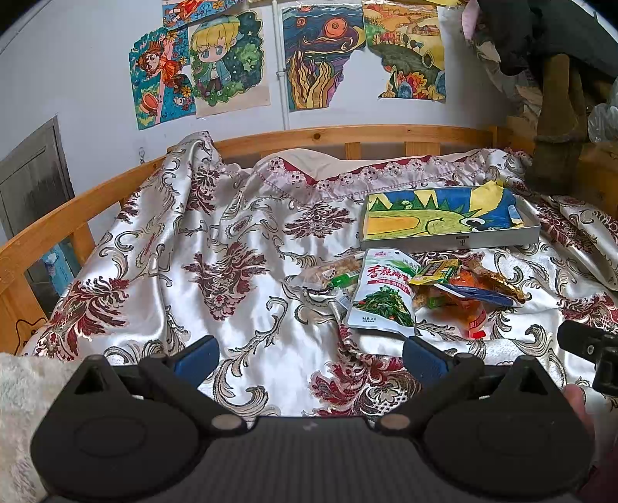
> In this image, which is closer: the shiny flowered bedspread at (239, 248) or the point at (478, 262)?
The point at (478, 262) is the nearer one.
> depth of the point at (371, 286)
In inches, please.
Its depth is about 15 in.
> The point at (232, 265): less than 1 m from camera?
yes
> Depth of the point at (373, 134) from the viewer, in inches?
32 in from the camera.
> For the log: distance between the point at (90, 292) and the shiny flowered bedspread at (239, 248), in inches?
About 11 in apart.
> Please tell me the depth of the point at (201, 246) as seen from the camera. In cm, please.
Close to 51 cm.
